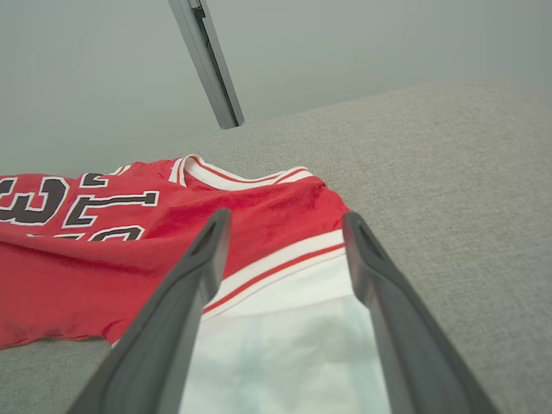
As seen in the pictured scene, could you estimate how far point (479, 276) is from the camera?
0.485 ft

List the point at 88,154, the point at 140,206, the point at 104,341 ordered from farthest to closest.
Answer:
the point at 88,154 > the point at 140,206 > the point at 104,341

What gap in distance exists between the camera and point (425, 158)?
0.754 ft

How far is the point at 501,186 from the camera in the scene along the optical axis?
191 mm

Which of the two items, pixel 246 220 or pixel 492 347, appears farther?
pixel 246 220

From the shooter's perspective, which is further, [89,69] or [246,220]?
[89,69]

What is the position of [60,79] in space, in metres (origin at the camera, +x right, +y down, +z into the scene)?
(-0.469, -0.278, 0.614)

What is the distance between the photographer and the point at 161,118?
2.202 ft

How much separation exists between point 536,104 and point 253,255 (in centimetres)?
32.1

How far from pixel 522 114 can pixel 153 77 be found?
2.122ft

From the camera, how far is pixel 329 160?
0.26m

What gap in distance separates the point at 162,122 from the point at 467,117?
626mm

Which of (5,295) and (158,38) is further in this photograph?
(158,38)

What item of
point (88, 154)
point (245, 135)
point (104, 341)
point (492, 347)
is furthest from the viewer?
point (88, 154)

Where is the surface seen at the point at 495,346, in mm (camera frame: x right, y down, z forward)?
(103, 66, 124)

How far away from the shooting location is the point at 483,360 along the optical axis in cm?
12.1

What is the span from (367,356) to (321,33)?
1.964ft

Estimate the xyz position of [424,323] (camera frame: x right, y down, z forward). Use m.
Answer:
(0.034, 0.027, 0.063)

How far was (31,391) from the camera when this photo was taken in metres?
0.16

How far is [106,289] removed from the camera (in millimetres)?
177

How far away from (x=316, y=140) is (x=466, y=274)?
19.0 cm

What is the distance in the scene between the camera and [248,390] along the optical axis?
0.13 metres

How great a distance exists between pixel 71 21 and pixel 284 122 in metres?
0.52
